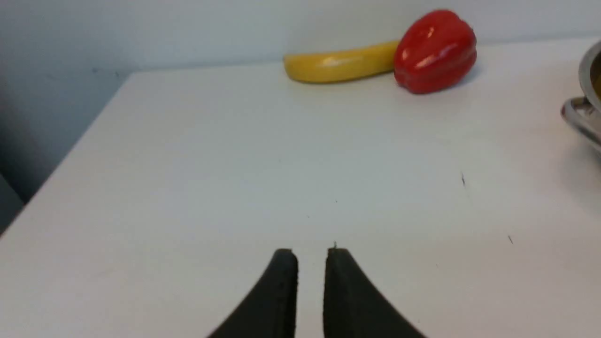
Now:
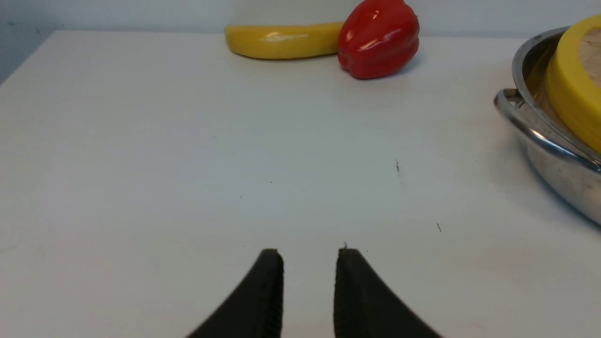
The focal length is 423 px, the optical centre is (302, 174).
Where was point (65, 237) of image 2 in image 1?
[157, 263]
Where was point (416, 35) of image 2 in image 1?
[473, 48]
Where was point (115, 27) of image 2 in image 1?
[184, 65]
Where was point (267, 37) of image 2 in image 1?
[324, 63]
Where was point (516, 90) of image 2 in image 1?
[584, 97]
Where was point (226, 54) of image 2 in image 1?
[286, 81]
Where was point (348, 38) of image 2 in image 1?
[404, 57]
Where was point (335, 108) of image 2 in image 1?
[394, 126]
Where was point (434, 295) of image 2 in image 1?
[510, 312]
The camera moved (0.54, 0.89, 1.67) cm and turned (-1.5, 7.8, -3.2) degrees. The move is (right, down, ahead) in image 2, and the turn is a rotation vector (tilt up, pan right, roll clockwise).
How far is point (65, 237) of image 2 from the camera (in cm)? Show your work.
Same point in image 1: (157, 263)
Lens distortion: small
With the camera's turn undone = (157, 263) rotated by (1.5, -7.8, 3.2) degrees = (85, 246)
Parallax in x = 85 - 65 = 20 px
Pixels from centre = 85 - 302 = -217 px
Depth = (focal length · move right - pixels from centre · move ahead) / parallax = (423 · 0.54 - (-217) · 1.67) / 20 = (228.42 - (-362.39)) / 20 = 590.81 / 20 = 29.5 cm
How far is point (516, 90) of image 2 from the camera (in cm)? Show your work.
Same point in image 1: (584, 97)
Lens distortion: small
With the camera's turn undone = (584, 97) rotated by (1.5, -7.8, 3.2) degrees = (512, 105)
Parallax in y = 105 - 90 = 15 px
Pixels from centre = 105 - 174 = -69 px
Depth = (focal length · move down - pixels from centre · move ahead) / parallax = (423 · 0.89 - (-69) · 1.67) / 15 = (376.47 - (-115.23)) / 15 = 491.7 / 15 = 32.8 cm
